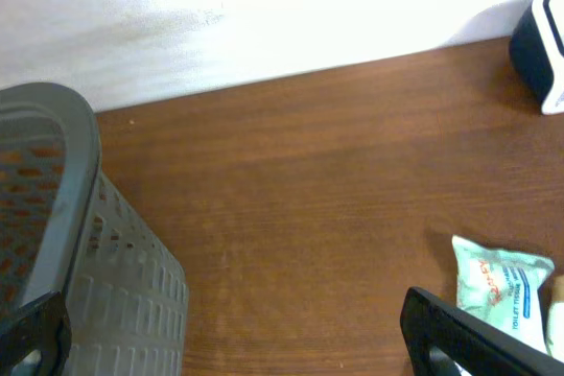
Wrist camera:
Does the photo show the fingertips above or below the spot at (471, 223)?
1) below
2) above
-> 1) below
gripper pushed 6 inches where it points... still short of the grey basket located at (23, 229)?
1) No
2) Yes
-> 2) Yes
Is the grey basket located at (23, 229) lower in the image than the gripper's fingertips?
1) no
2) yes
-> 1) no
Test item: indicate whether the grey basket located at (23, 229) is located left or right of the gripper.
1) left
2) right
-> 1) left
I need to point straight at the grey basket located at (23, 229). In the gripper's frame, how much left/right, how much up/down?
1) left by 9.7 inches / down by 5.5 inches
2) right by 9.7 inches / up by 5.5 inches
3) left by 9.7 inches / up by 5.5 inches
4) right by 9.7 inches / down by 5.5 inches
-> 1) left by 9.7 inches / down by 5.5 inches
